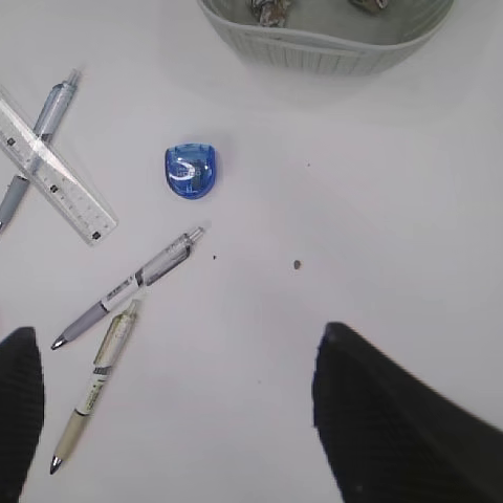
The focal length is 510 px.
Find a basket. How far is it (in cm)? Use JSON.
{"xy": [328, 37], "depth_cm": 27.8}
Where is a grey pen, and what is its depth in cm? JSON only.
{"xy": [63, 93], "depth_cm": 40.6}
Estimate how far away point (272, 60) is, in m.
0.346
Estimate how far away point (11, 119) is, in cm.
41.9
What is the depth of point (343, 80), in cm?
37.0
